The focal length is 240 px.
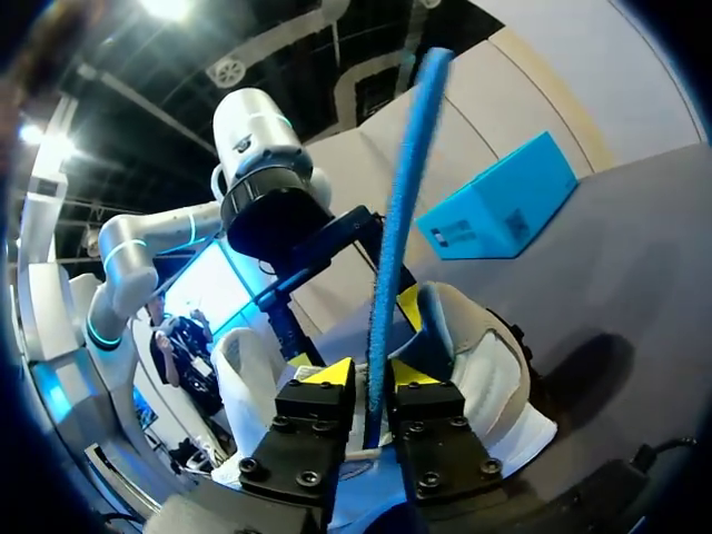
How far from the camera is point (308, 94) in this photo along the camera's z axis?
344.6 centimetres

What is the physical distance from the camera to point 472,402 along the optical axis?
0.272ft

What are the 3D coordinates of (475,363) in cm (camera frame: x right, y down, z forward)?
(4.4, 3.8, 8.8)

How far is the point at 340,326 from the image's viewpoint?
2.691 ft

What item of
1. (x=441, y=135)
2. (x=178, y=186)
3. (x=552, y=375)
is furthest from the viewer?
(x=178, y=186)

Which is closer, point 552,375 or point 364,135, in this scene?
point 552,375

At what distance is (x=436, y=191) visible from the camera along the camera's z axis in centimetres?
183.9

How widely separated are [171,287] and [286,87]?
3.738 m

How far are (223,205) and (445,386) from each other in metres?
0.167

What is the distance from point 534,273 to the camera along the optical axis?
0.851ft

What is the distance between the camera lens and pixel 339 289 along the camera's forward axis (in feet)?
5.933

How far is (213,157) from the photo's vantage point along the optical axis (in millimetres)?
3295

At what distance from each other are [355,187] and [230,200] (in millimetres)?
1690

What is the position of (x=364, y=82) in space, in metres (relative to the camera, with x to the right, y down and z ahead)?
(-0.157, -4.085, 3.794)

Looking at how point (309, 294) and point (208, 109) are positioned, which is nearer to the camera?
point (309, 294)

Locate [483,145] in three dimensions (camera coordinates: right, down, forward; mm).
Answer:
(943, -1085, 1603)

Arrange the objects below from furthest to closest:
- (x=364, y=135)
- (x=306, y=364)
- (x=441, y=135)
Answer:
(x=364, y=135) → (x=441, y=135) → (x=306, y=364)

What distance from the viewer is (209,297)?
175.6cm

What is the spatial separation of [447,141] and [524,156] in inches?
65.34

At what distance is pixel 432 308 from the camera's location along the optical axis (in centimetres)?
10.9

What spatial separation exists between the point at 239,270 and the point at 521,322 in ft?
6.896

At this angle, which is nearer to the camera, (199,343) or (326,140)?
(199,343)

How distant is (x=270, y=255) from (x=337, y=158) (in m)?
1.778
